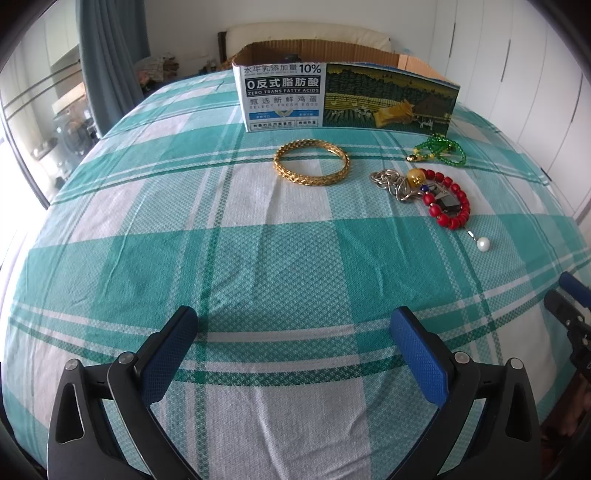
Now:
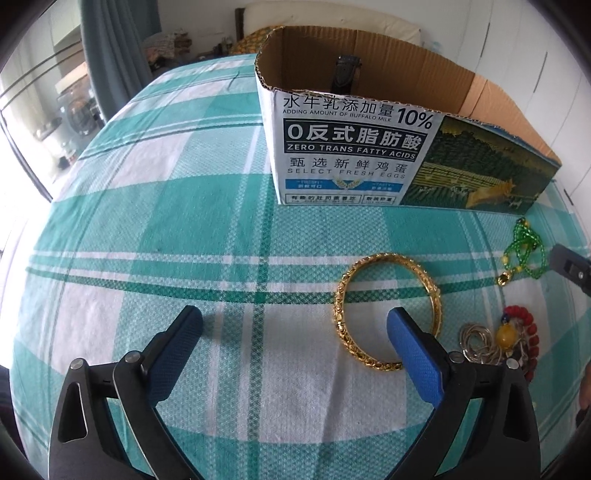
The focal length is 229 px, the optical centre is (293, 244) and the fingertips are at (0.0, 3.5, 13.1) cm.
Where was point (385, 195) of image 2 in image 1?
[310, 119]
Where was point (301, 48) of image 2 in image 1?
[265, 54]
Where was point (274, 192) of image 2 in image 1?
[244, 127]
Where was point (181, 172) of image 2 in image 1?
[187, 129]
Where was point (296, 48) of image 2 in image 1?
[261, 54]
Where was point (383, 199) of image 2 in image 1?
[309, 123]
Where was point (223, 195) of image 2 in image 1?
[214, 132]
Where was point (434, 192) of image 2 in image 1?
[344, 114]
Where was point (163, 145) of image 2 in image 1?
[172, 120]
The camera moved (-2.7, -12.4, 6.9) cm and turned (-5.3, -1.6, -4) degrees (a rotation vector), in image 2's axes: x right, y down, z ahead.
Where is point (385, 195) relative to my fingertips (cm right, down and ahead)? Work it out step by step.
Same point in image 1: (310, 119)
Lens distortion: too large to triangulate
Depth ≈ 14.3 cm
Right of the camera ≈ 6.2 cm
Down from the camera ≈ -3.3 cm
From the fingertips = (right, down, depth) − fingertips = (6.2, -3.3, 14.3) − (0.0, 3.5, 13.1) = (6.2, -6.8, 1.2) cm
Would closing now pinch that exact spot? no
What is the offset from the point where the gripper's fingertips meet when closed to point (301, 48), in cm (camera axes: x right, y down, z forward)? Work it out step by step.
Same point in image 1: (265, 54)
Lens distortion: too large to triangulate
Depth ≈ 19.1 cm
Right of the camera ≈ 1.0 cm
Down from the camera ≈ -22.5 cm
From the fingertips = (right, down, depth) − fingertips = (1.0, -22.5, 19.1) − (0.0, 3.5, 13.1) = (1.0, -26.0, 6.0) cm
Would closing now pinch that exact spot? no
